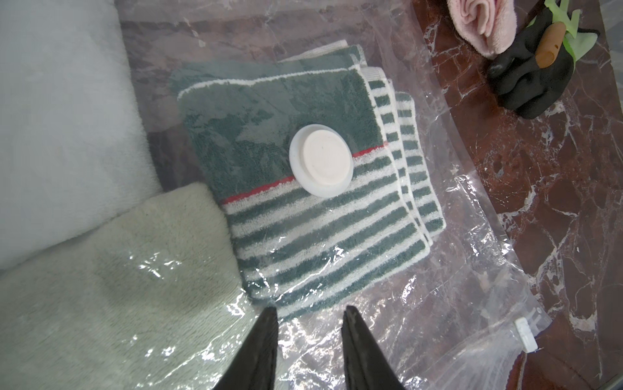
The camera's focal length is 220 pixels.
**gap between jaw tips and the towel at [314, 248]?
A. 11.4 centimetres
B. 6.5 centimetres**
B

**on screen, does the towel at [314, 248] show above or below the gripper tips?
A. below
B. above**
B

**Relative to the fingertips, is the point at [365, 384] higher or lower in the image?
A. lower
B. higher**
A

